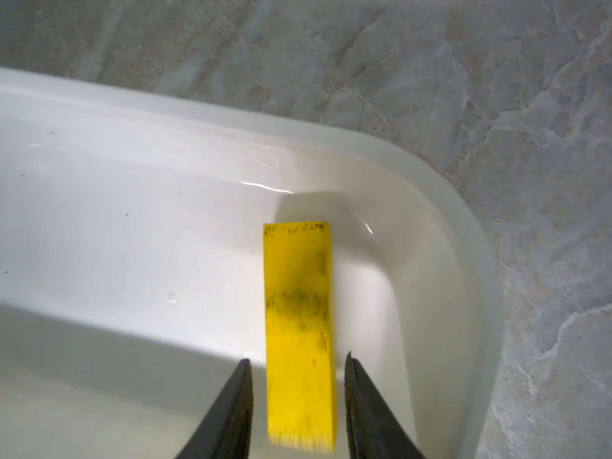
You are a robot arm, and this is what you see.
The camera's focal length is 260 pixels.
Question: How far do the arm's fingertips sit from the yellow bar located at 299,302? (in meters) Leave out the unit.
Answer: 0.025

